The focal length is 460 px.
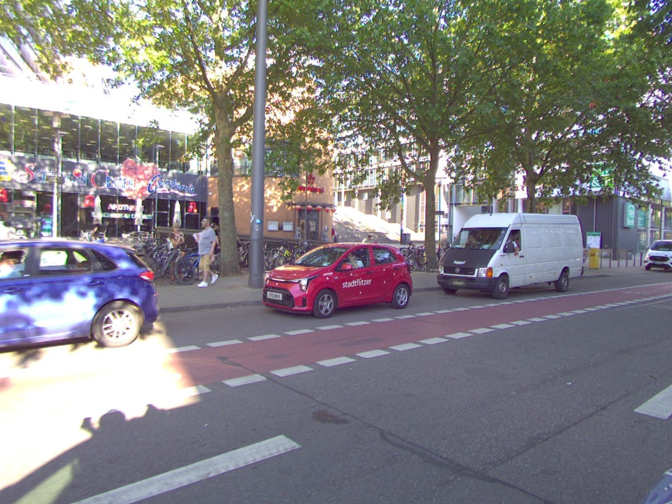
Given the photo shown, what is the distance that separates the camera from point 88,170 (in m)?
36.5

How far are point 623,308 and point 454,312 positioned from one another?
439 centimetres

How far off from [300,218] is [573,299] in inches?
1249

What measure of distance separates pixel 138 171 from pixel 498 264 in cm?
3456

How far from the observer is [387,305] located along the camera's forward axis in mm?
10871

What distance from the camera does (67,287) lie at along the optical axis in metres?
5.87

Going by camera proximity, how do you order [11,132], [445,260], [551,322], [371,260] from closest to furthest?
[551,322]
[371,260]
[445,260]
[11,132]

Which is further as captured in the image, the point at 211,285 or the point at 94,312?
the point at 211,285

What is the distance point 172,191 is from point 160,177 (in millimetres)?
1632

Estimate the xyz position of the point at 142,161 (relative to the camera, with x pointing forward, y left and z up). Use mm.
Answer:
(39204, 16939, 7581)

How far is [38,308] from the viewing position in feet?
18.5

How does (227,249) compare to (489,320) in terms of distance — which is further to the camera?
(227,249)

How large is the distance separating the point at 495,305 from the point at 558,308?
1365 mm

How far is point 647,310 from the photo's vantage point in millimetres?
11024

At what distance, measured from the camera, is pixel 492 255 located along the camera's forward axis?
13077mm

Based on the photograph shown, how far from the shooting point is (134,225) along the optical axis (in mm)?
39006

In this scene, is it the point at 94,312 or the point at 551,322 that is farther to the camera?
the point at 551,322

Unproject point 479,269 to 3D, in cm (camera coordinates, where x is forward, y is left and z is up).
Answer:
(1307, -398, -47)

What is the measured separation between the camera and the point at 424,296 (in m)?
12.9

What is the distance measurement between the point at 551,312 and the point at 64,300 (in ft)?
31.3

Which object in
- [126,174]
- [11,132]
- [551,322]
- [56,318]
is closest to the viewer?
[56,318]

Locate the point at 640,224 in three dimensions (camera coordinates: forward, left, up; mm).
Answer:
(55444, -35143, 3100)

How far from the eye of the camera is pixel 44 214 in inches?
1376
